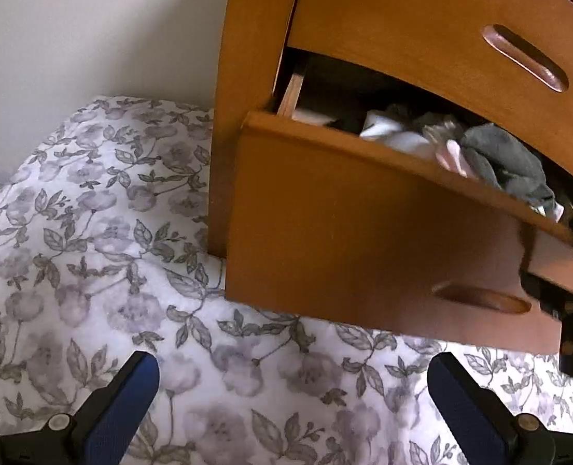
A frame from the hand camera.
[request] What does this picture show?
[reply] It shows a brown drawer holding soft fabric items, above a grey and white floral surface, with two dark gripper fingers in the foreground.
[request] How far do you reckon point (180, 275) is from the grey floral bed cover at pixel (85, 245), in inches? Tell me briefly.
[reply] The Euclidean distance from point (180, 275) to the grey floral bed cover at pixel (85, 245) measures 5.8in.
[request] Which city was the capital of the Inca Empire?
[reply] Cusco was the capital of the Inca Empire.
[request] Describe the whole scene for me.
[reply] A brown drawer with an oval cut-out handle is pulled out, with grey, white and pink fabric items inside. Below and beside it is a pale surface with a grey floral and leaf pattern, and a plain pale wall is at the top left. Two dark gripper fingers reach in from the bottom corners.
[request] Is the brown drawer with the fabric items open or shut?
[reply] The drawer is open.
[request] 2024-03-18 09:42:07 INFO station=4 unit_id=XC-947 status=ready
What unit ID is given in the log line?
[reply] The unit ID is XC-947.
